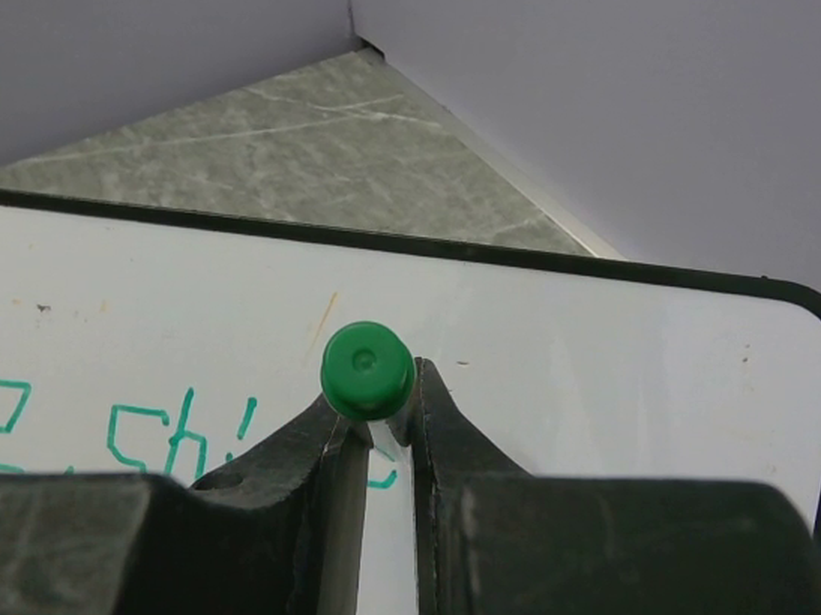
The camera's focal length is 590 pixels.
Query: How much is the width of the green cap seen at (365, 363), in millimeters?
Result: Close to 15mm.
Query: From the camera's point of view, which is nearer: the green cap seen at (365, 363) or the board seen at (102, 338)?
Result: I'd say the green cap.
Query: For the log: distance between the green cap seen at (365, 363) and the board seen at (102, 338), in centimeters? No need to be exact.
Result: I get 15cm.
